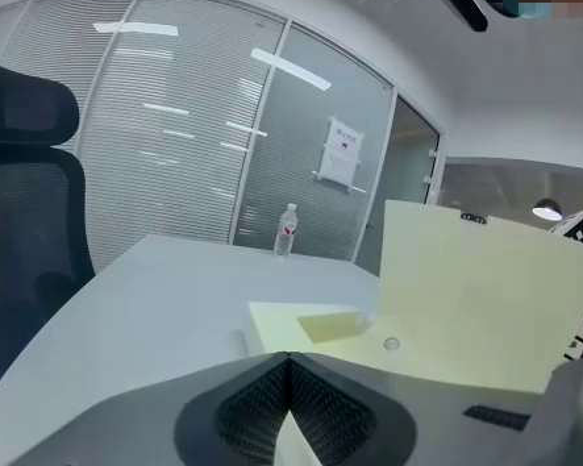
Operator: Not the pixel distance, the real one: how far is the point at (232, 257) from the point at (112, 331)?
Robot: 47.7 cm.
Operator: Between the point at (112, 331) and the point at (224, 198), which is further from where the shot was taken?
Robot: The point at (224, 198).
Operator: Give me the range from the camera to the point at (165, 333).
Robot: 22.6 cm.
Operator: How far is the point at (320, 244) from where the picture was taken?
Robot: 157.1 cm.
Operator: Answer this for the image: the point at (232, 257) closer to the camera than the point at (300, 250)? Return a boolean.
Robot: True
Operator: The point at (165, 333) from the point at (320, 244), distance?
Robot: 140.7 cm.
Operator: Say the depth of the point at (129, 198).
Robot: 98.3 cm.
Operator: For the log: distance between the point at (224, 198) and the point at (129, 198)?
Robot: 58.0 cm.
